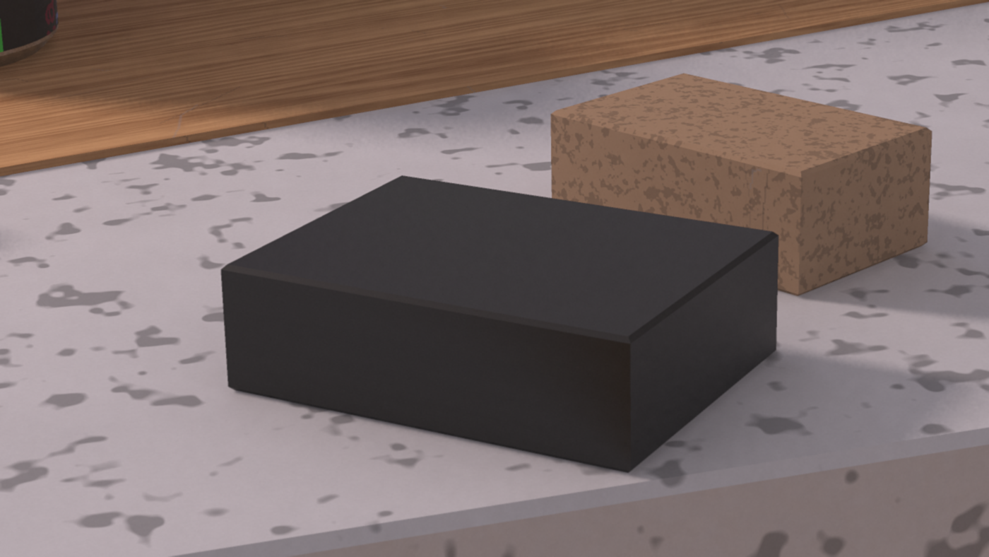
Of the surface at (x=73, y=248) and the surface at (x=466, y=501), nearest the camera position is the surface at (x=466, y=501).
From the camera's viewpoint, the closer of the surface at (x=520, y=185) and the box @ (x=504, y=317) is the box @ (x=504, y=317).
Measured from the camera, the surface at (x=730, y=378) is 38.8 cm away.
In terms of distance to the camera, between the surface at (x=790, y=430) and the surface at (x=838, y=22) the larger belongs to the surface at (x=838, y=22).
The surface at (x=821, y=533) appears at a camera distance of 36.7 cm.
The estimated distance from the box @ (x=504, y=317) to the surface at (x=730, y=378) is 4.7 cm.
